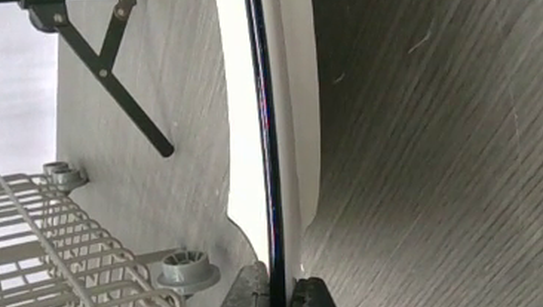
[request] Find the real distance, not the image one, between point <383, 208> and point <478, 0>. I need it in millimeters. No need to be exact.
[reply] Roughly 85 millimeters.
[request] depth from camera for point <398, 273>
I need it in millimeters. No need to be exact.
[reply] The camera is 236 millimeters from point <398, 273>.
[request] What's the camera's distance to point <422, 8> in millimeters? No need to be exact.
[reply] Point <422, 8> sits about 206 millimeters away.
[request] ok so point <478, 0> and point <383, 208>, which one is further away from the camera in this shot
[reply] Farther: point <383, 208>
